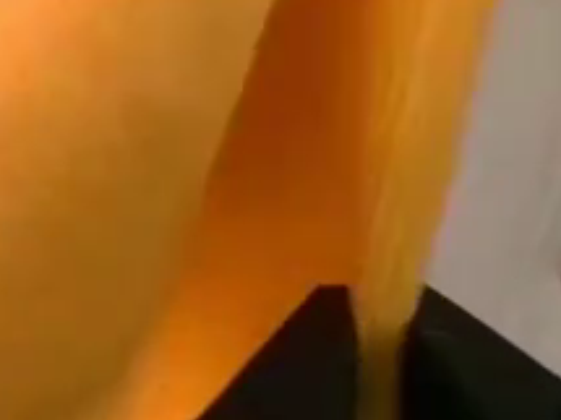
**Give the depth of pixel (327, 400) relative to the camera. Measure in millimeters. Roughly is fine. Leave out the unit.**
74

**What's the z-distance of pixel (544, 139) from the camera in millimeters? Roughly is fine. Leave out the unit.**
299

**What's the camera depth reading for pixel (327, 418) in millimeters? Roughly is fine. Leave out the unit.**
71

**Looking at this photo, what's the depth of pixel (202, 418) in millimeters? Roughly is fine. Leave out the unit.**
71

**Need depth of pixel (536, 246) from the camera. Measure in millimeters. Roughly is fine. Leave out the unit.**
279

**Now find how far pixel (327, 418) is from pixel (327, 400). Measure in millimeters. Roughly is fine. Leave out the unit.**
3

